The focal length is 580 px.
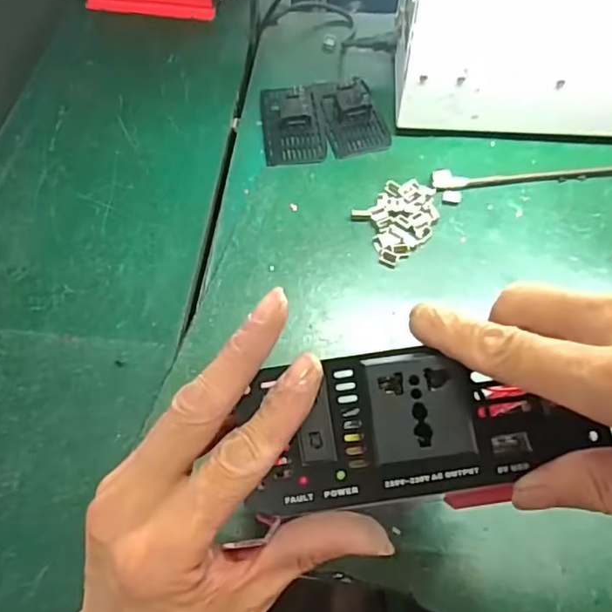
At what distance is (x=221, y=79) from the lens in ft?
2.44

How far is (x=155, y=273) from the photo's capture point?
1.874 feet

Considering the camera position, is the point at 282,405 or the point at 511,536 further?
the point at 511,536

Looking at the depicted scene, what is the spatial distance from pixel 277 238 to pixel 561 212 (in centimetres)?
29.3

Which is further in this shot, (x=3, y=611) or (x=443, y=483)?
(x=3, y=611)

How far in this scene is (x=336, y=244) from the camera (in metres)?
0.59

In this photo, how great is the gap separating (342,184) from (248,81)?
22.4 cm

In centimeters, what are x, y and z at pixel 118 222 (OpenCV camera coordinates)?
(-20.2, -9.0, 60.9)

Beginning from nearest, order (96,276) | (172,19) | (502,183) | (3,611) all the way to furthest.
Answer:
(3,611) → (96,276) → (502,183) → (172,19)

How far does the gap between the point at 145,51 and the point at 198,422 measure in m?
0.71

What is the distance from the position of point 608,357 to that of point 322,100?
1.946 feet

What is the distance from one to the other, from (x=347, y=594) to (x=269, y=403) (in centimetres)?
50.2

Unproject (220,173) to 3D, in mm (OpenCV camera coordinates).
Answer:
(-98, -151, 654)

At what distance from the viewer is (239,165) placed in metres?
0.66

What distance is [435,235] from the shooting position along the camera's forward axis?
0.59 m

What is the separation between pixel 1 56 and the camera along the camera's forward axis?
36.48 inches

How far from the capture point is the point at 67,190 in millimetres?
635

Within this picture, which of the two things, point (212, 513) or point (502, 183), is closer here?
point (212, 513)

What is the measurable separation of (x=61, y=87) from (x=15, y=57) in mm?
290

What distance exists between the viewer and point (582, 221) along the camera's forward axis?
0.61 meters

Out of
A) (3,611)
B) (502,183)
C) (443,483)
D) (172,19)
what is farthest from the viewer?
(172,19)

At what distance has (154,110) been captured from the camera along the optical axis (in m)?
0.71

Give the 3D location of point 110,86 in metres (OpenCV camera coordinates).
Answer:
(-0.253, -0.283, 0.733)
